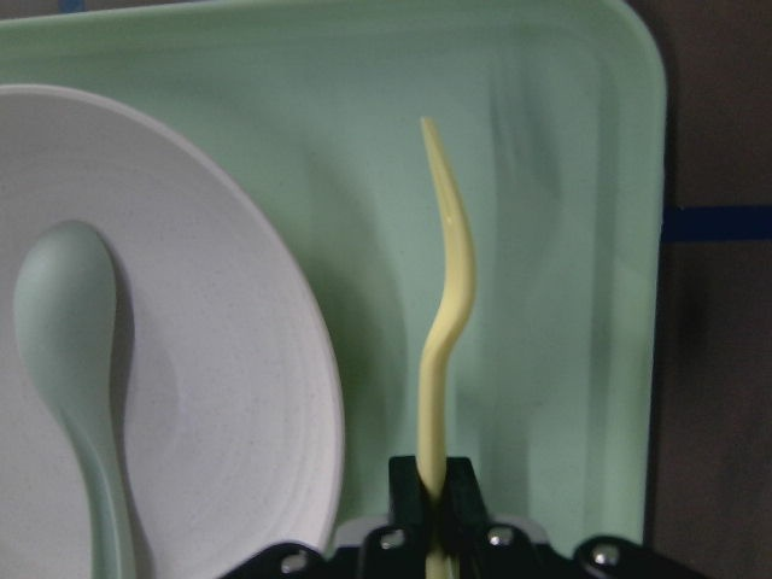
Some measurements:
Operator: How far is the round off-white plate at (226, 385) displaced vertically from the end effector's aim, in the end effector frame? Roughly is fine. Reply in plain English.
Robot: Approximately 23 millimetres up.
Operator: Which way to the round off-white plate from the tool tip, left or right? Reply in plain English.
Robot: My answer: left.
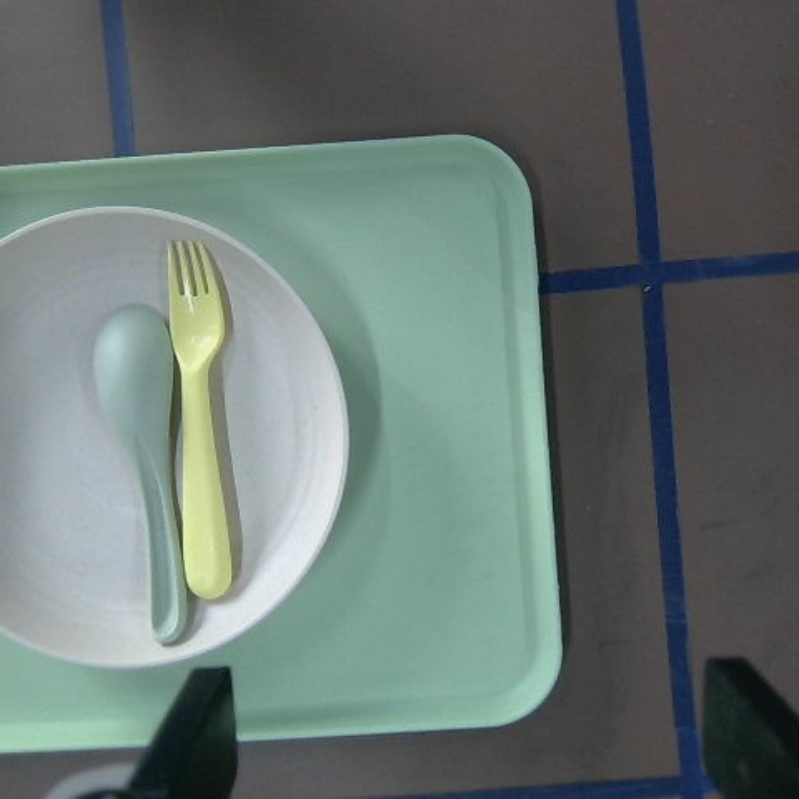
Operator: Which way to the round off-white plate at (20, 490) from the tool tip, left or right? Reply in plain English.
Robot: My answer: left.
